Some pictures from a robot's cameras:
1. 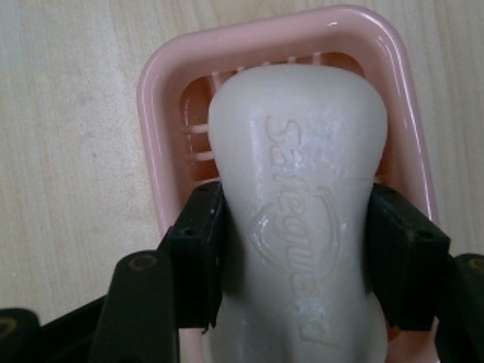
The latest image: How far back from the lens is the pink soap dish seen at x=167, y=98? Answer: 10.2 centimeters.
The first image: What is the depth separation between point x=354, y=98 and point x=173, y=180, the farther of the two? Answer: Looks like 2.8 centimeters.
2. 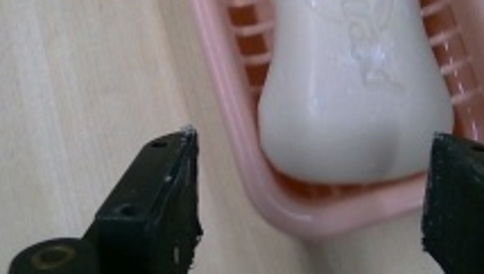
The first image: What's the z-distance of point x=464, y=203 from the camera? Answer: That's 12.7 centimeters.
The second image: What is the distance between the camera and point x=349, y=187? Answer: It's about 13.4 centimeters away.
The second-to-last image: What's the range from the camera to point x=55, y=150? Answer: Around 13.7 centimeters.
